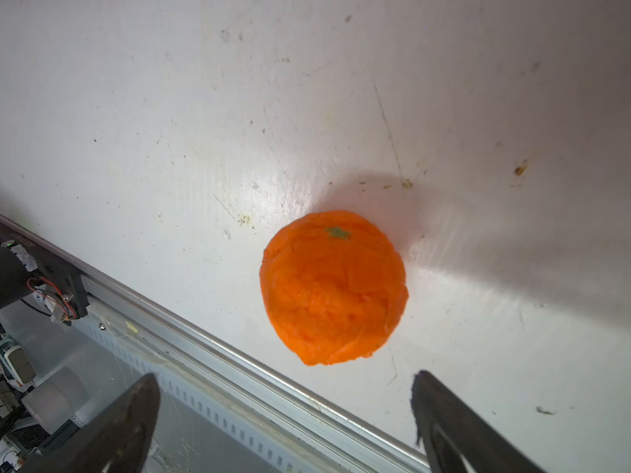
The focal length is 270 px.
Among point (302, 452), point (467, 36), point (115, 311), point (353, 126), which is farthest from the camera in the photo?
point (115, 311)

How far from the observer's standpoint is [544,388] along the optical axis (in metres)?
0.136

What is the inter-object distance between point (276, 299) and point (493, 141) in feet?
0.328

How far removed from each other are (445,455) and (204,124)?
0.554ft

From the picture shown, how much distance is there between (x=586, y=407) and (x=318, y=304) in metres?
0.133

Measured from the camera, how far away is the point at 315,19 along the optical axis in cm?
10.8

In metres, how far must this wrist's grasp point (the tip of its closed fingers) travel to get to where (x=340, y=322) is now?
0.028

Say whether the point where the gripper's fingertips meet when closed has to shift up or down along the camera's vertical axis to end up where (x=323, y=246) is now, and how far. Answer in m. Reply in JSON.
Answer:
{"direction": "up", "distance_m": 0.047}

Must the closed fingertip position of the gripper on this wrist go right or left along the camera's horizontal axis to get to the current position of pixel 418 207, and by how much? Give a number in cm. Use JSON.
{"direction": "right", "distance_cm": 5.4}

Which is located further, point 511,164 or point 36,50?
point 36,50

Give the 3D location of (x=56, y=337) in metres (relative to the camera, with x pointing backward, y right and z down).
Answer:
(-0.394, -0.425, 0.156)

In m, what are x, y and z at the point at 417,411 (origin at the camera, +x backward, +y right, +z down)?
(-0.098, 0.035, 0.058)

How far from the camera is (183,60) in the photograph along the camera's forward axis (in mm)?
134

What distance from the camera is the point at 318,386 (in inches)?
7.78

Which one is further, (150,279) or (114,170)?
(150,279)

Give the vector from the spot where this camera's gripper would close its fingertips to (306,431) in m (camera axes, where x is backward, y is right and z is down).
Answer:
(-0.130, 0.001, 0.104)

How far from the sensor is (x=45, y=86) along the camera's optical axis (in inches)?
7.02

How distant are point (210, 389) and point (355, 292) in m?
0.230

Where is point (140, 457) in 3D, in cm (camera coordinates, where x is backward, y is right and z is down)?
(-7.8, -5.5, 6.5)

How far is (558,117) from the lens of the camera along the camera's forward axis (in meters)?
0.097

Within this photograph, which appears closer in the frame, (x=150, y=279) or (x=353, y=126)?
(x=353, y=126)

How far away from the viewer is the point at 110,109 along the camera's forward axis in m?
0.165

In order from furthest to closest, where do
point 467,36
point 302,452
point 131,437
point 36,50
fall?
point 302,452, point 36,50, point 467,36, point 131,437

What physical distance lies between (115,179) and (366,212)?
7.51 inches

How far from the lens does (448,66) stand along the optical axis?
10.1cm

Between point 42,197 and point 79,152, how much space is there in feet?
0.349

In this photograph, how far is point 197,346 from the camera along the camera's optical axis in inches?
9.42
